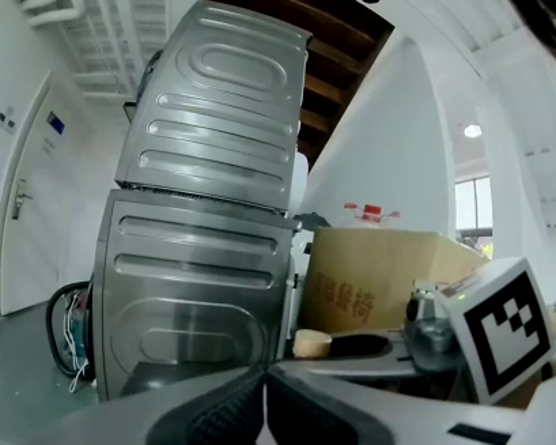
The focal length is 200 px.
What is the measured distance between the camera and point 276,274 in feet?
1.788

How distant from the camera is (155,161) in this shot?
477 millimetres

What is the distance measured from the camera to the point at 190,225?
48.6 centimetres

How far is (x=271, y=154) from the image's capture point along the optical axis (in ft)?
1.946

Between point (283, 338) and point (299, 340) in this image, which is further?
point (283, 338)

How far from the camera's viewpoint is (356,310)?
556mm

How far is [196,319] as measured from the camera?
445 millimetres

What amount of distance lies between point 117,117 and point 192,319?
2831 millimetres

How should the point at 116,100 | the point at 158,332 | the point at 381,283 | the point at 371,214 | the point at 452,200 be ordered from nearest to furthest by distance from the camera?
the point at 158,332 < the point at 381,283 < the point at 371,214 < the point at 452,200 < the point at 116,100

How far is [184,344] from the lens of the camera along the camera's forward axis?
419 mm

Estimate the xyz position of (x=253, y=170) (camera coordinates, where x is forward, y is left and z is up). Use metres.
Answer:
(0.566, 0.066, 0.142)

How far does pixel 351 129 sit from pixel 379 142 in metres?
0.426

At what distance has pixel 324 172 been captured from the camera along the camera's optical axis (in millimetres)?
2103

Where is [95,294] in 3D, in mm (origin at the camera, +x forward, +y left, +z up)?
(368, 438, -152)

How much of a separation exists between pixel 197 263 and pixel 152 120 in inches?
15.79

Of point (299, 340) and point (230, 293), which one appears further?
point (230, 293)

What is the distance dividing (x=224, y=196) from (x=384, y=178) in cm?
118.8

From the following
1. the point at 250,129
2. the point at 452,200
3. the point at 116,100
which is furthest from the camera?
the point at 116,100

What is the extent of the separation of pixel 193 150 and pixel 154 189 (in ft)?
0.469

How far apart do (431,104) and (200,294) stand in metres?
1.531

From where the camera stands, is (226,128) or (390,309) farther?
(226,128)

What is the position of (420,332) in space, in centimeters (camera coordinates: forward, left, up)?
(10.9, -9.7, -6.9)

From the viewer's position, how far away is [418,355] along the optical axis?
3.65 inches
